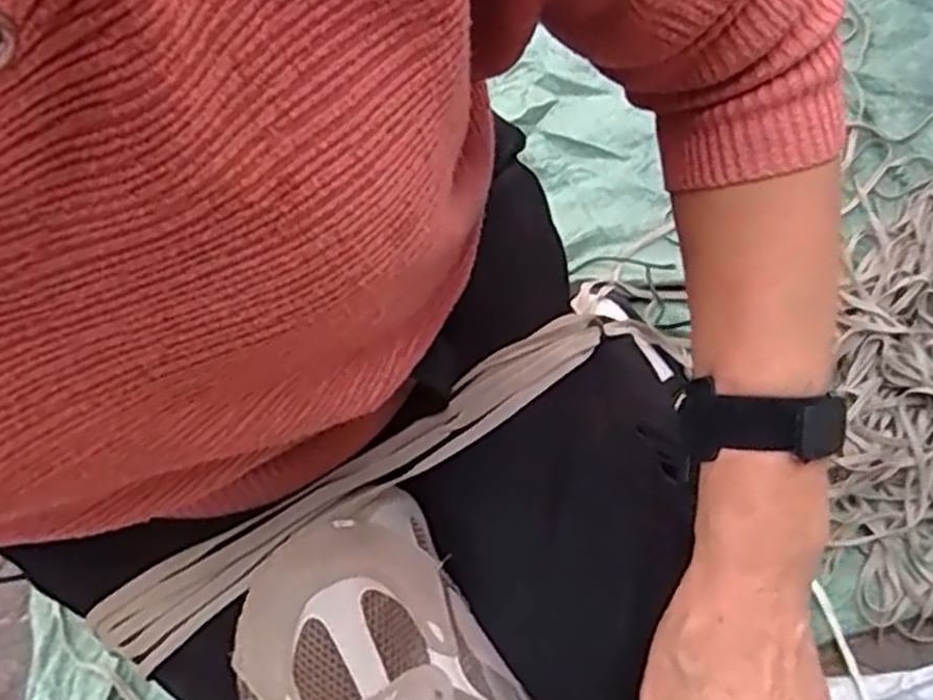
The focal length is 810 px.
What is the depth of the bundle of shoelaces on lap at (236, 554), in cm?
43.7
